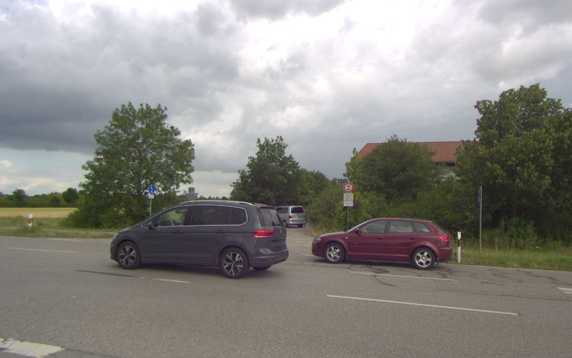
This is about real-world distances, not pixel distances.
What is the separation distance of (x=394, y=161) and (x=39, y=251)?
23408 mm

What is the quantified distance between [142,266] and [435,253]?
7770 mm

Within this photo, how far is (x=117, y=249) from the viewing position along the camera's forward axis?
927 cm

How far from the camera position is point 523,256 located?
13.3 m

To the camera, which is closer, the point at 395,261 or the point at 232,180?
the point at 395,261

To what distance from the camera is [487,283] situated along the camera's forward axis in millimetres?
8264

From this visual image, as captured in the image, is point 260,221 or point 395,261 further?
point 395,261

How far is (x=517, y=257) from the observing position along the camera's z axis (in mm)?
12661

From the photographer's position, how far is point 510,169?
19230mm

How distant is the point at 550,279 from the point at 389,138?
838 inches

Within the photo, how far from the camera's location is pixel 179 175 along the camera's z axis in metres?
28.0

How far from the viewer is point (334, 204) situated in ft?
93.5

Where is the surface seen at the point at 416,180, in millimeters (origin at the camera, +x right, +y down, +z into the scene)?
(9651, 120, 28455)

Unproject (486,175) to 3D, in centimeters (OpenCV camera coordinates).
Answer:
(1038, -14, 1976)

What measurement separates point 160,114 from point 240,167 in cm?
1494

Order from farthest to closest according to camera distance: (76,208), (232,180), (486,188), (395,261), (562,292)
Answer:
(232,180) > (76,208) > (486,188) > (395,261) > (562,292)

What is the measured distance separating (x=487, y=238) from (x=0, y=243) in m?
21.2

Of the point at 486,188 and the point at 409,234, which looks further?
the point at 486,188

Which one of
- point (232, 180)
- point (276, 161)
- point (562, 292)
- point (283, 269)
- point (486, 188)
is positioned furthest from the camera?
point (232, 180)

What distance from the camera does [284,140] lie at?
4314 cm

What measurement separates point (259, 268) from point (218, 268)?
1012 mm

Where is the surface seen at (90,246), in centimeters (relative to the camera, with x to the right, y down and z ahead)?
(-687, 228, 1361)

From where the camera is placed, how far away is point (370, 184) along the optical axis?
28029mm
